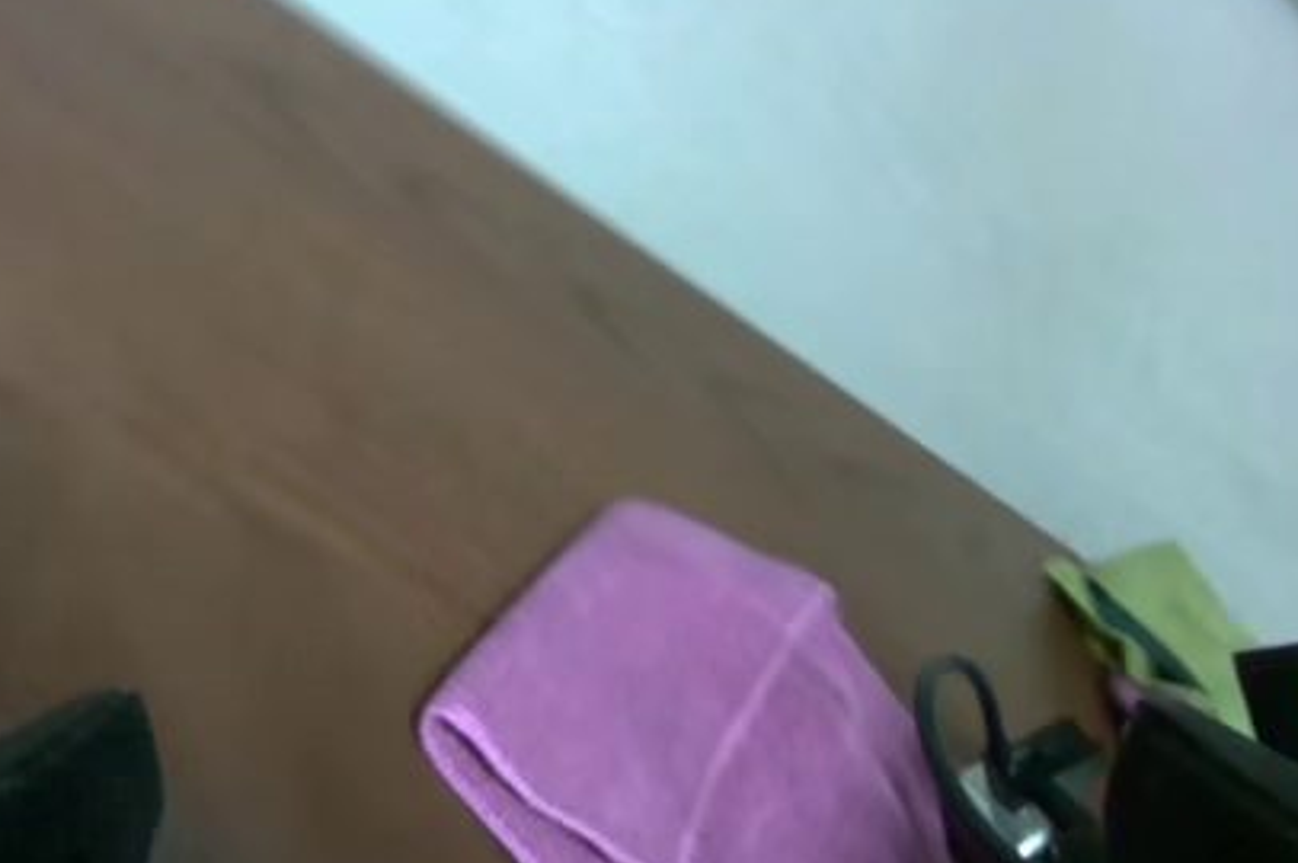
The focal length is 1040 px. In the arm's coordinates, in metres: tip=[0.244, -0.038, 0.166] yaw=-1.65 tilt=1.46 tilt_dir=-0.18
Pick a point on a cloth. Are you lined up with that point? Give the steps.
Cloth: at (666, 727)
Going straight down, the gripper lands: below the picture
Error right in the picture ≈ 0.159 m
Error up in the picture ≈ 0.174 m
Picture right, in the arm's axes = (cos(yaw), sin(yaw)) = (cos(-1.65), sin(-1.65)) = (-0.079, -0.997)
Picture up, in the arm's axes = (-sin(yaw), cos(yaw)) = (0.997, -0.079)
Move = error right · picture right + error up · picture up = 0.159 · (-0.079, -0.997) + 0.174 · (0.997, -0.079) = (0.161, -0.172) m
Goal = tip + move = (0.244, -0.038) + (0.161, -0.172) = (0.405, -0.210) m
Distance to move = √(0.161² + (-0.172)²) = 0.236 m
Lined up (within 0.02 m)? 0.236 ≥ 0.02, so no
